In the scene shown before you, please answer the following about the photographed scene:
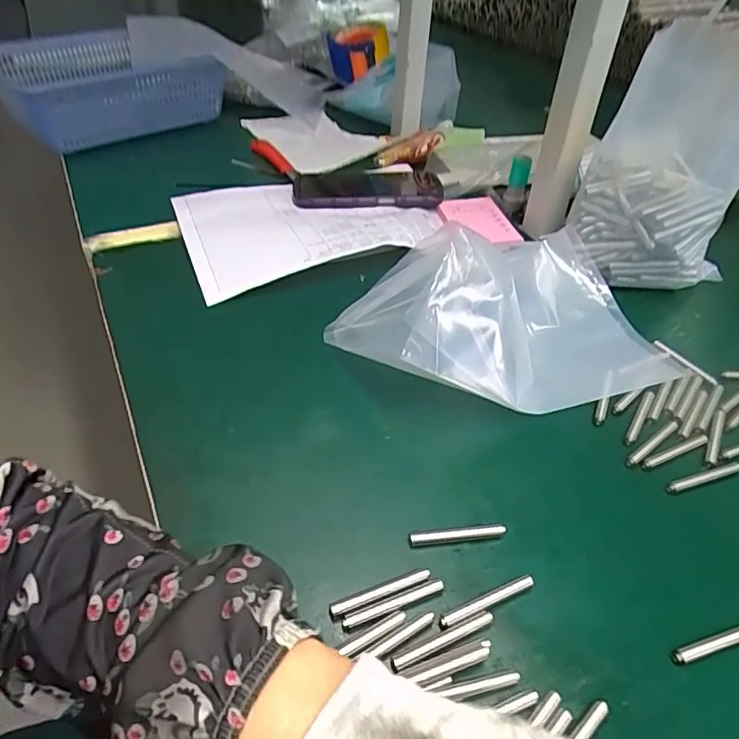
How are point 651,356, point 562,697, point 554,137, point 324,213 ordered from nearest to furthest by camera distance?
point 562,697, point 651,356, point 554,137, point 324,213

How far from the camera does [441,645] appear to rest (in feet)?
0.94

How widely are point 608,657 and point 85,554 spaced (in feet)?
0.86

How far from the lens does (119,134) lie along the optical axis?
29.78 inches

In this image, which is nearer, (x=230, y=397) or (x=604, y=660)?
(x=604, y=660)

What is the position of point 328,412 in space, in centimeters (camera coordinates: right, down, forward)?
(-3.0, 3.2, 41.1)

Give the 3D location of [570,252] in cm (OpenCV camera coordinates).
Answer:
(19.7, -11.5, 54.4)

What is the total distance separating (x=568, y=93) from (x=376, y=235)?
8.72 inches

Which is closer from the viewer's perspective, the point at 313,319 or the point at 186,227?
the point at 313,319

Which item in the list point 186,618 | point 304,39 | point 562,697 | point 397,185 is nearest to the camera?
point 186,618

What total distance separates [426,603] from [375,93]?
73.7 centimetres

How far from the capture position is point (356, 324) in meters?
0.47

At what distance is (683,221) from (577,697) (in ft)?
1.30

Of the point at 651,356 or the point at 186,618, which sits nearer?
the point at 186,618

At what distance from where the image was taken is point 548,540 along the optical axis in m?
0.34

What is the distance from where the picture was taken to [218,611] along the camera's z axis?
20.8cm

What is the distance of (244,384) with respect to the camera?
0.43 metres

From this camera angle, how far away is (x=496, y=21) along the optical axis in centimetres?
138.3

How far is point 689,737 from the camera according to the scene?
0.27 meters

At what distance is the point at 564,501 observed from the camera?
0.36m

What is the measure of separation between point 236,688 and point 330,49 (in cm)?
111.5

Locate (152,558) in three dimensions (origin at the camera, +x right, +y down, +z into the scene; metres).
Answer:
(-0.091, 0.079, 0.232)

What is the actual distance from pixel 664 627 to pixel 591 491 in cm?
9.0
